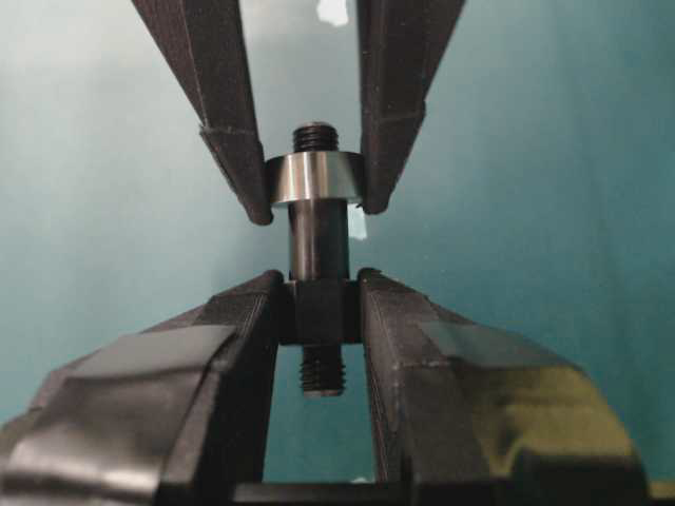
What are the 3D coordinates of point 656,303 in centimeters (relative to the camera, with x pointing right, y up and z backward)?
(10.2, -1.3, -21.6)

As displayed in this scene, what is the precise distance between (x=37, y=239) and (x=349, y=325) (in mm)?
129

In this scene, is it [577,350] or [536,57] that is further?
[536,57]

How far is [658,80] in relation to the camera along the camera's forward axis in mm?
241

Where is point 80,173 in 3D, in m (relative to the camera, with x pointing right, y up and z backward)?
(-0.087, 0.031, -0.236)

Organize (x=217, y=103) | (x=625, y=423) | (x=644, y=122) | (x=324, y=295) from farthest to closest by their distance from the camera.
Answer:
(x=644, y=122)
(x=625, y=423)
(x=324, y=295)
(x=217, y=103)

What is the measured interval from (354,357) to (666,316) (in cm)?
9.8

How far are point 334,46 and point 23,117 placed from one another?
0.114 metres

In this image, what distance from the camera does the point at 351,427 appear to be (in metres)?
0.206

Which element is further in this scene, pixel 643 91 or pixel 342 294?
pixel 643 91

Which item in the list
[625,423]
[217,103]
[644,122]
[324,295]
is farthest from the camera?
[644,122]

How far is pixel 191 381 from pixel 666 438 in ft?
0.577

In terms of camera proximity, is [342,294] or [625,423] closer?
[342,294]

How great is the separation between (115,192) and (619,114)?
176 millimetres

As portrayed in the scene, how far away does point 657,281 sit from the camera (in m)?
0.219

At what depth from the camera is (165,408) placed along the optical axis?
0.227 feet

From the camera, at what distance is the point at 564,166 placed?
0.761 feet

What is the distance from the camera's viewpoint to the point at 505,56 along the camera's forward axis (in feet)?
0.810

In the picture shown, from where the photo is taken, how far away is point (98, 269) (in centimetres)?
22.4

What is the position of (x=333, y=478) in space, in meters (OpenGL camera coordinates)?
(0.000, -0.063, -0.201)

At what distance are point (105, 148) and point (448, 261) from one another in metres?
0.124

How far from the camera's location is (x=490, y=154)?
0.234 m

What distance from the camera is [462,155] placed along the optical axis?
0.234 m
